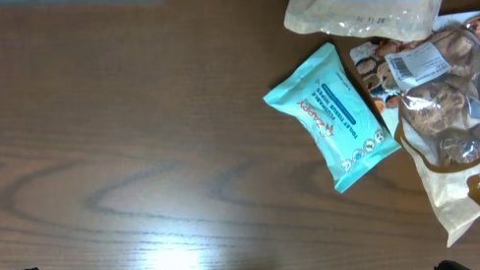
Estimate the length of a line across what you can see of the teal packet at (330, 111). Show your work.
Physical size ≈ 12.3 cm
Edge pixels: (297, 70), (374, 166)
Size in pixels = sqrt((374 - 297)^2 + (166 - 70)^2) = 123 px
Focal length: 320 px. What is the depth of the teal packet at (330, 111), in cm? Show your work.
Depth = focal length * physical size / size in pixels = 320 * 12.3 / 123 = 32.0 cm
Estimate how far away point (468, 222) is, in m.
0.300
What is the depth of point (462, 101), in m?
0.294
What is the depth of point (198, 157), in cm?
34.7
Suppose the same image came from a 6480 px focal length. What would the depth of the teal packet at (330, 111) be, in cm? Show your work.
Depth = focal length * physical size / size in pixels = 6480 * 12.3 / 123 = 648.0 cm
